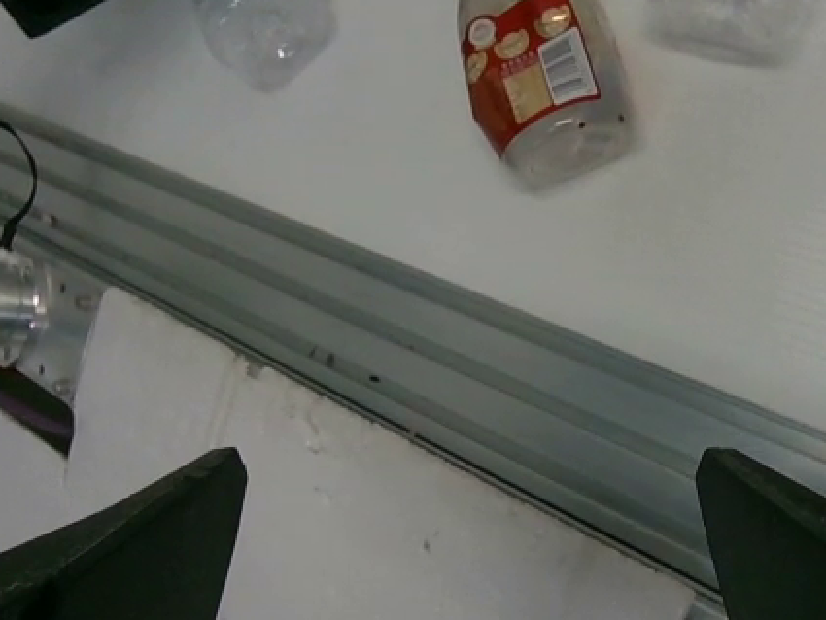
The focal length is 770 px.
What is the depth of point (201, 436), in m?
0.45
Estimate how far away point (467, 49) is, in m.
0.32
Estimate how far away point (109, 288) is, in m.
0.50
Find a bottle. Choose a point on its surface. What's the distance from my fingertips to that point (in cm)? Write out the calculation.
Where the fingertips would meet: pixel (467, 465), depth ≈ 14.9 cm
Bottle: pixel (543, 72), depth ≈ 30.1 cm
Forward = object depth - fingertip depth = 30.1 - 14.9 = 15.2 cm
Right of the fingertips ≈ 2.8 cm
Down from the fingertips ≈ -13.1 cm
Straight-line distance = √(forward² + right² + down²) = √(15.2² + 2.8² + (-13.1)²) = 20.3 cm
